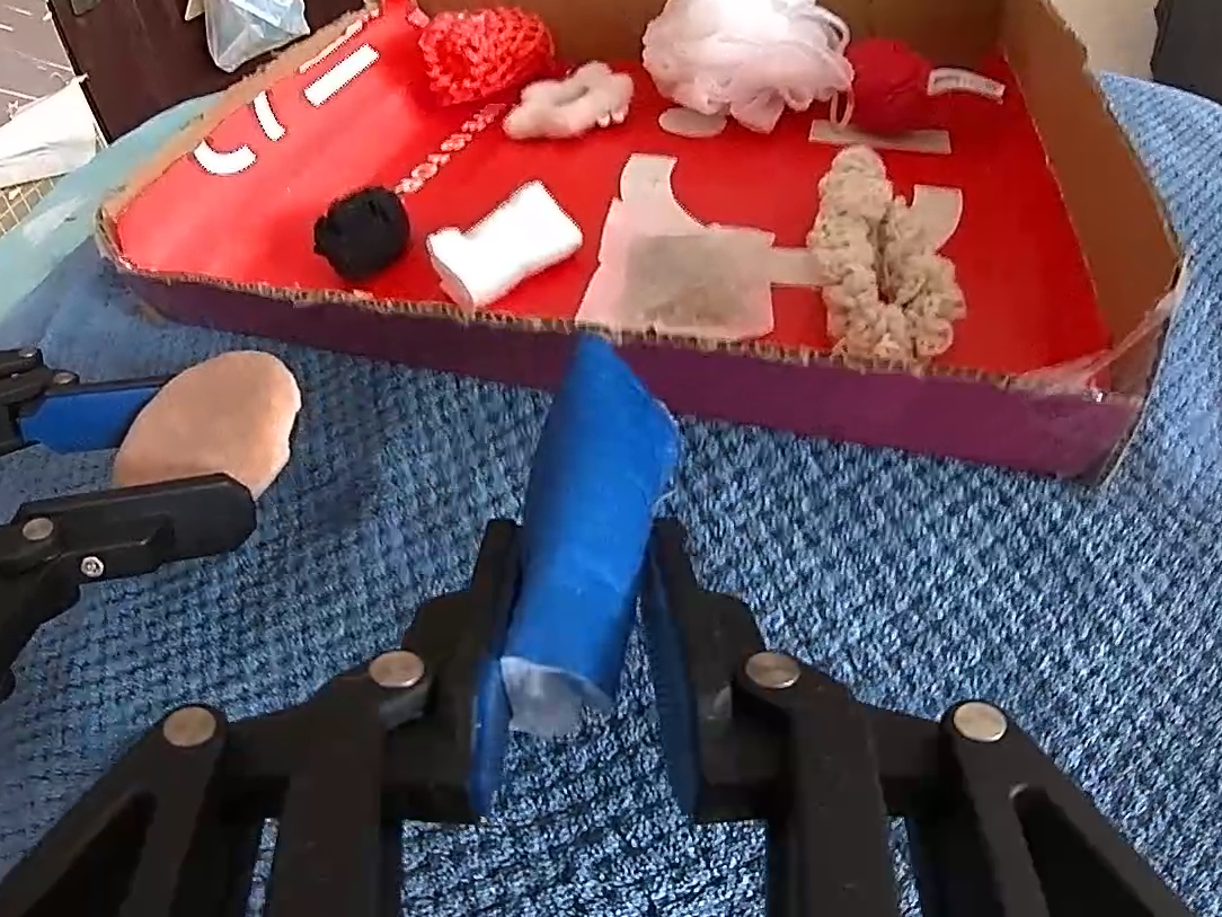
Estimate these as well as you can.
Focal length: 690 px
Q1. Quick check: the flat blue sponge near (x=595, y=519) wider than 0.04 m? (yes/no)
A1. no

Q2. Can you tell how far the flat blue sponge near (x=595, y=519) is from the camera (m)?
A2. 0.101

